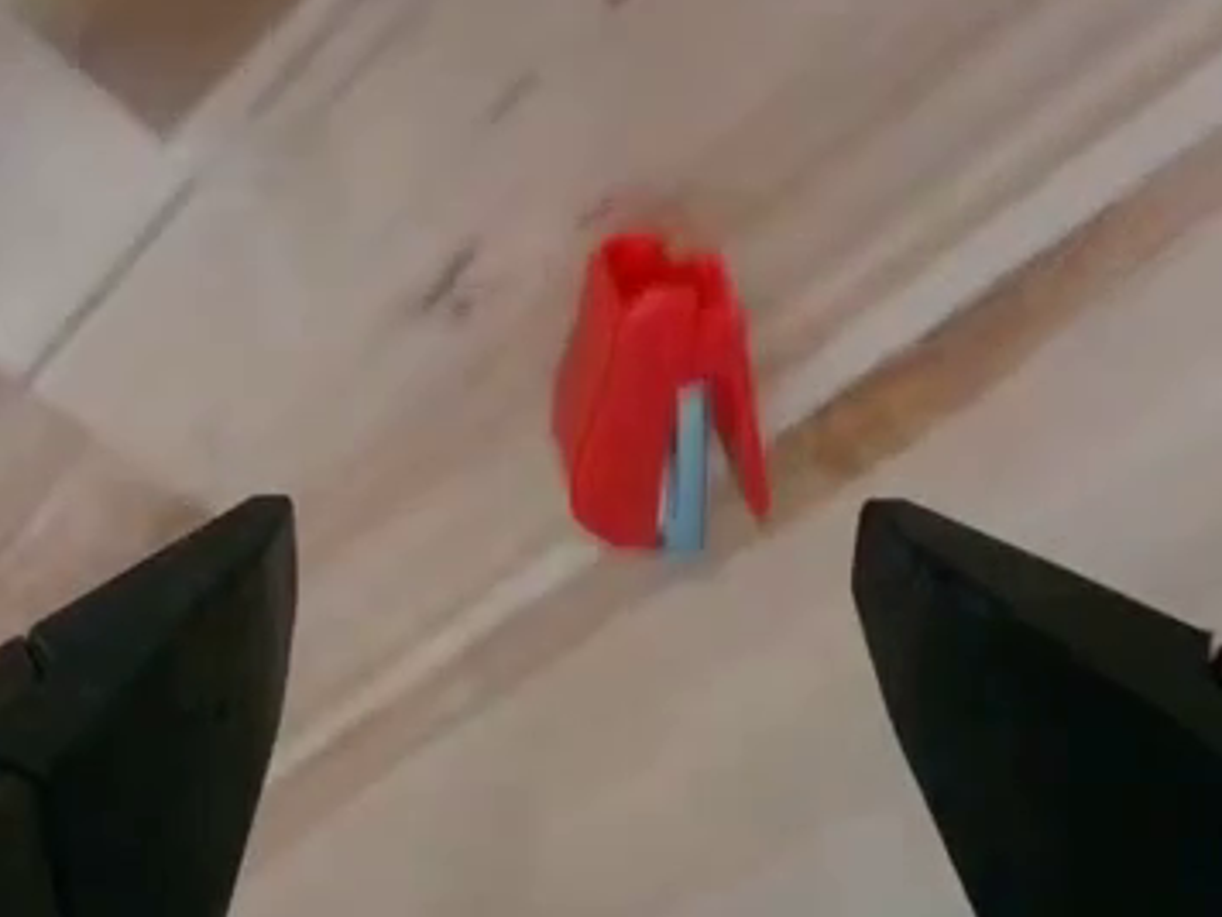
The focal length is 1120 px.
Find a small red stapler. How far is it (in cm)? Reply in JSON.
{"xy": [660, 386], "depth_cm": 13.3}
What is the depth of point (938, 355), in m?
0.153
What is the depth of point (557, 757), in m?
0.197
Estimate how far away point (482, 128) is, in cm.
13.0
